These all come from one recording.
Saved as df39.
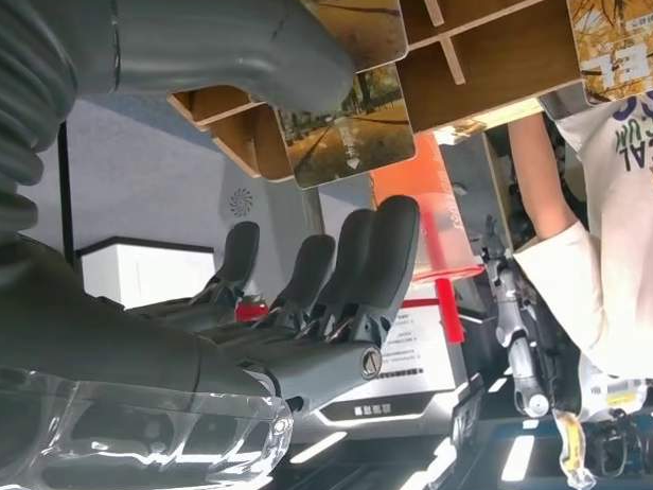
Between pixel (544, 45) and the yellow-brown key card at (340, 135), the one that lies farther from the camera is the yellow-brown key card at (340, 135).
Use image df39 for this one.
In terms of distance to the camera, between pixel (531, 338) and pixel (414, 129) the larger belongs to pixel (531, 338).
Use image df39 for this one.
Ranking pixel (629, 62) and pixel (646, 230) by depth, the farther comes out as pixel (646, 230).
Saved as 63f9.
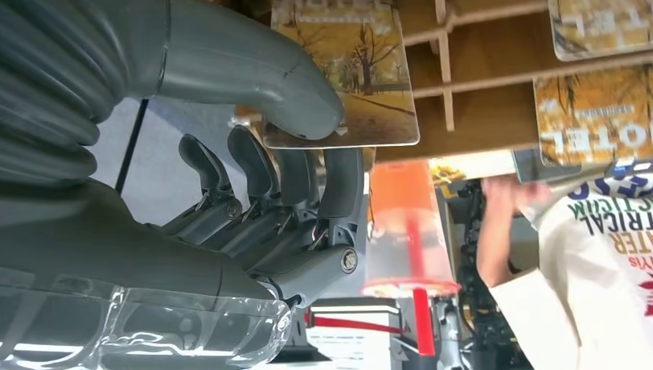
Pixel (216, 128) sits 66.6 in from the camera.
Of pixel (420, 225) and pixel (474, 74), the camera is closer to pixel (474, 74).
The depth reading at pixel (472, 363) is 65.0 in.
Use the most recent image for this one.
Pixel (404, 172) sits 13.2 in from the camera.
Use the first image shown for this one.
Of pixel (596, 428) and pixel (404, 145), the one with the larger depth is pixel (596, 428).
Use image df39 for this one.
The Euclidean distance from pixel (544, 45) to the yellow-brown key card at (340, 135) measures 3.2 in.
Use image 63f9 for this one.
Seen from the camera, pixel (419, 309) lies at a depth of 11.9 in.
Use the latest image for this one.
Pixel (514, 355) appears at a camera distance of 64.0 in.
